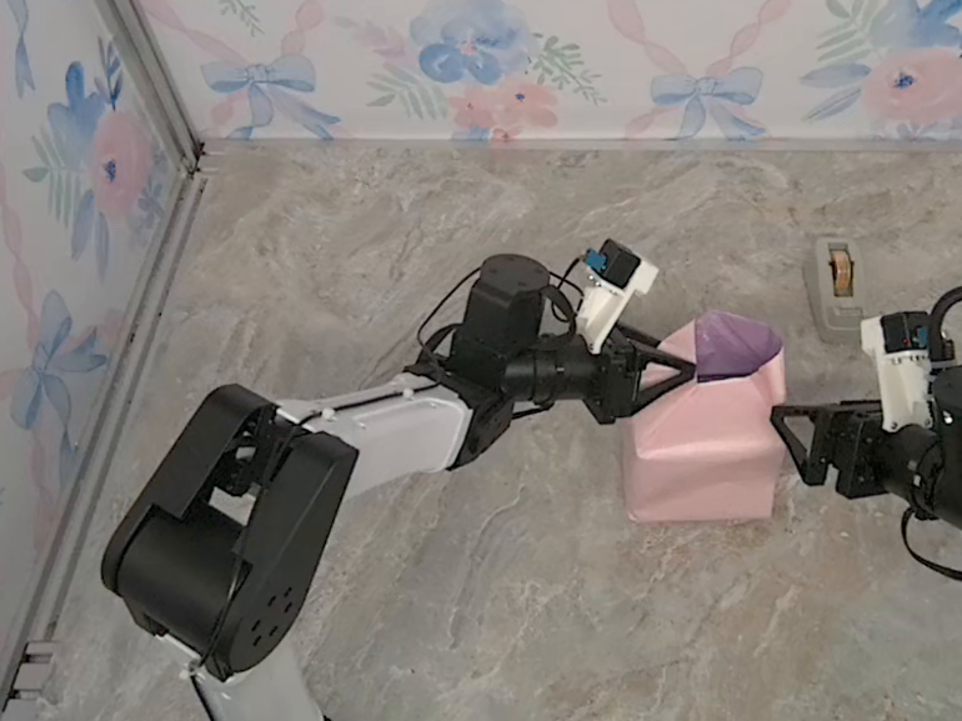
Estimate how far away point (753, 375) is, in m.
0.849
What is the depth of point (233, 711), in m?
0.557
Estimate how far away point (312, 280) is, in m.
1.107
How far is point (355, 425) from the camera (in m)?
0.560
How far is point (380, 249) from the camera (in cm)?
113.9
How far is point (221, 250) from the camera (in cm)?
114.0
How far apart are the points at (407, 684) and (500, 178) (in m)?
0.620
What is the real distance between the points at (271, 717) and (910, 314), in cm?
53.6
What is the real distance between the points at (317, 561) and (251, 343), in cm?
58.4
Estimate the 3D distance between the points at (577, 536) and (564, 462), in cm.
7.9
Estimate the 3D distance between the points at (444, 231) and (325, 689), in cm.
53.2
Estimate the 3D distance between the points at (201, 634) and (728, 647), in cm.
52.0
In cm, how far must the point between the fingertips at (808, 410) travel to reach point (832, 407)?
10.0
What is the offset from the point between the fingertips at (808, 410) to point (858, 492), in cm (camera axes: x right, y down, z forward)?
1.5, 4.7, -9.8
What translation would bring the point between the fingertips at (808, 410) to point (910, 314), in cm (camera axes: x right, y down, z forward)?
5.5, -9.3, -9.8
